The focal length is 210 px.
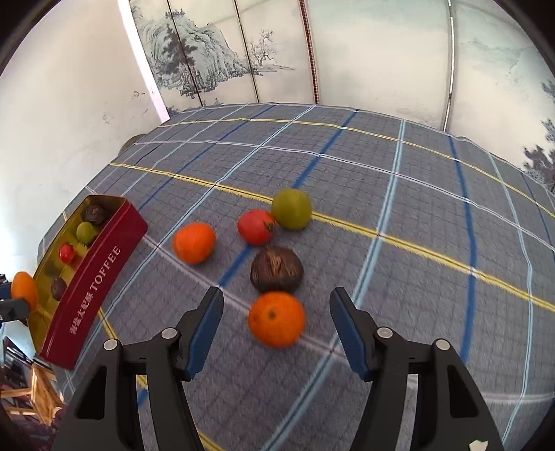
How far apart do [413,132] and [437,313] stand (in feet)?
1.093

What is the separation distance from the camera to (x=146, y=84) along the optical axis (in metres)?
1.232

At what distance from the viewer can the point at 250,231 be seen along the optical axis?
182mm

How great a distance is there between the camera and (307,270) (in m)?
0.172

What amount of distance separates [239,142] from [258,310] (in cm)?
31.2

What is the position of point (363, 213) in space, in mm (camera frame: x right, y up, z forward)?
(87, 22, 200)

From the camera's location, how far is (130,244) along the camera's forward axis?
0.219 m

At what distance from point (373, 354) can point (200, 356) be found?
0.210ft

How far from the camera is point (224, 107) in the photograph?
553 mm

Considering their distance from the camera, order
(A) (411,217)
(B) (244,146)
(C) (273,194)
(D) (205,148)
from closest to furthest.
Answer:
1. (A) (411,217)
2. (C) (273,194)
3. (B) (244,146)
4. (D) (205,148)

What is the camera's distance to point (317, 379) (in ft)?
0.384

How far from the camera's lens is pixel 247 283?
0.567 feet

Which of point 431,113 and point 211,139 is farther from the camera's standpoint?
point 431,113

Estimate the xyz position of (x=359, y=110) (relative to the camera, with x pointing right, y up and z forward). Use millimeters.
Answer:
(181, 274, 386)

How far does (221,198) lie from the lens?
25.2 centimetres

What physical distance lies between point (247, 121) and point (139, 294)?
397 mm

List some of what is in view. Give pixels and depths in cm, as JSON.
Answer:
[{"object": "small orange", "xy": [276, 319], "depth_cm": 12.3}]

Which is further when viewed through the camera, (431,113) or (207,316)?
(431,113)
